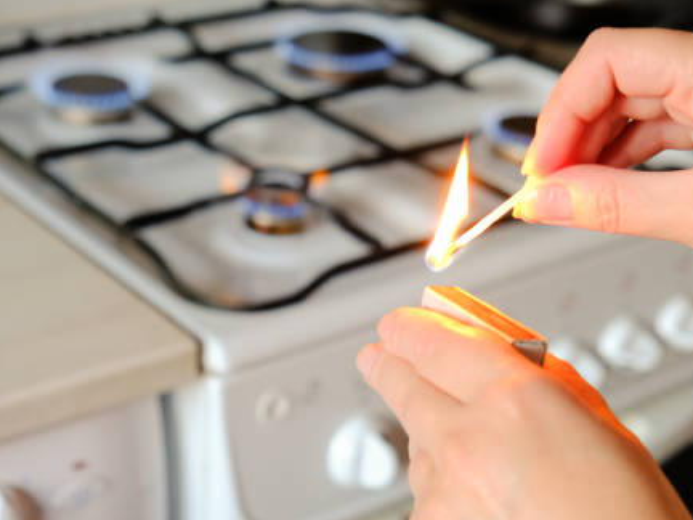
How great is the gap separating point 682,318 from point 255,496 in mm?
404

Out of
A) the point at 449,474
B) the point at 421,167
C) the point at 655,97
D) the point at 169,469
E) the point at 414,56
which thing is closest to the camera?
the point at 449,474

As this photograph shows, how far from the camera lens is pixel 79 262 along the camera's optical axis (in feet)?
2.39

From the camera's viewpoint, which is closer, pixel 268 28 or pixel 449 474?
pixel 449 474

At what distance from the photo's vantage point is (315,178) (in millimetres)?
841

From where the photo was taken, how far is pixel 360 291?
72 cm

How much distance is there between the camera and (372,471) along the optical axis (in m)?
0.73

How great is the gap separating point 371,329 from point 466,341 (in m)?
0.23

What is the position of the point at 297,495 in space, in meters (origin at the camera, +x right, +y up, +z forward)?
(-0.03, -0.16, 0.74)

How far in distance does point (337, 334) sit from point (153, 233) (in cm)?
18

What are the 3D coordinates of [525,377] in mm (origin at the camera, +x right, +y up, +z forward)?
(76, -50, 468)

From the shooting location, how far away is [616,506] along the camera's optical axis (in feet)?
1.46

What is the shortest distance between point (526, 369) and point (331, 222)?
14.5 inches

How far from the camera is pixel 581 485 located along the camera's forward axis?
17.6 inches

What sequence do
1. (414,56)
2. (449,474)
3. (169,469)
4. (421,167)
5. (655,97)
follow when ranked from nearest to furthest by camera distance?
(449,474) → (655,97) → (169,469) → (421,167) → (414,56)

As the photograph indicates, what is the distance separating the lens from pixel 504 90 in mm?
1096

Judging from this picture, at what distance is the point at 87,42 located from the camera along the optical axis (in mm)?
1087

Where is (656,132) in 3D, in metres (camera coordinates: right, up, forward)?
(0.19, 0.08, 0.66)

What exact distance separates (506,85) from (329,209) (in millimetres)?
362

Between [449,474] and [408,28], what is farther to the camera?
[408,28]

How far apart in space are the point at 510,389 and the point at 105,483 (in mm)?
324

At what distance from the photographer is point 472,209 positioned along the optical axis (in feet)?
2.77

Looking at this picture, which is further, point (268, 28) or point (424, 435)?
point (268, 28)
